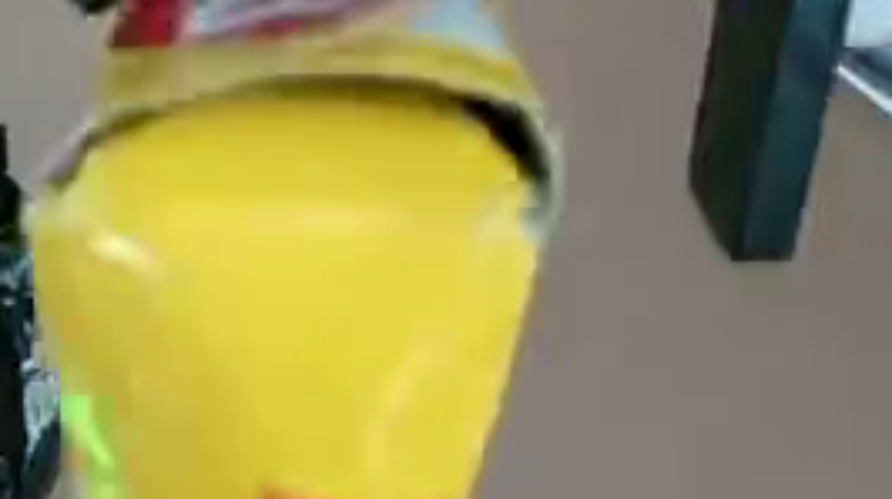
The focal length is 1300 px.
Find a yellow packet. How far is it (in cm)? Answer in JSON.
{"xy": [293, 226], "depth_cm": 7.9}
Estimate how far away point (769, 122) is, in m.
0.15
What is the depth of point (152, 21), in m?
0.09
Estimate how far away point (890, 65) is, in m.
0.75
